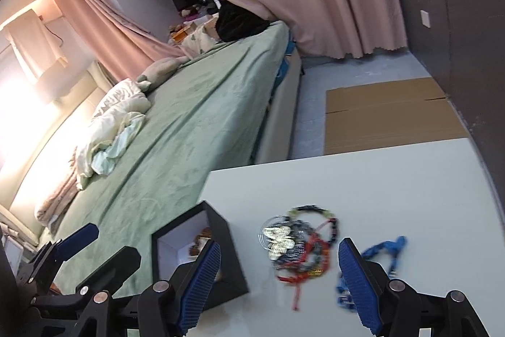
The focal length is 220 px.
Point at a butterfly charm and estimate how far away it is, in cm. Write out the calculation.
Location: (280, 242)
Endpoints: (269, 244), (292, 238)
Apparent size = sqrt((292 - 269)^2 + (244 - 238)^2) = 24 px
True size: about 2.8 cm
Distance from the camera = focal length * true size / apparent size = 220 * 2.8 / 24 = 25.7 cm
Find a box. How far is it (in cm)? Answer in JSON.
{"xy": [172, 242], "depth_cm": 30.6}
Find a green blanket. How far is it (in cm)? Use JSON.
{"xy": [206, 116], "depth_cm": 61.3}
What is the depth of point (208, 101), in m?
0.690
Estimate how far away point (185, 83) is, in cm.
103.7
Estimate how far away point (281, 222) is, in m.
0.288
